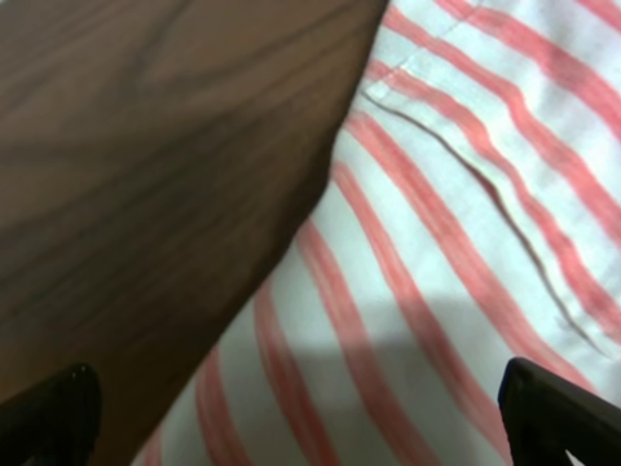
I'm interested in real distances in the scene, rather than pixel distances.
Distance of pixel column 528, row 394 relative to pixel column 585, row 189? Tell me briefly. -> Approximately 78 mm.
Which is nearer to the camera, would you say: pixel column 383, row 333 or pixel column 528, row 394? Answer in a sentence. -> Pixel column 528, row 394 is the nearer one.
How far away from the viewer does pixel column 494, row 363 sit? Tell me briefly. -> 123 mm, roughly.
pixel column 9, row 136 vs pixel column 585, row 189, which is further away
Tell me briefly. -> Pixel column 9, row 136.
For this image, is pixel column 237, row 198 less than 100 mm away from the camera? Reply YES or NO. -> NO
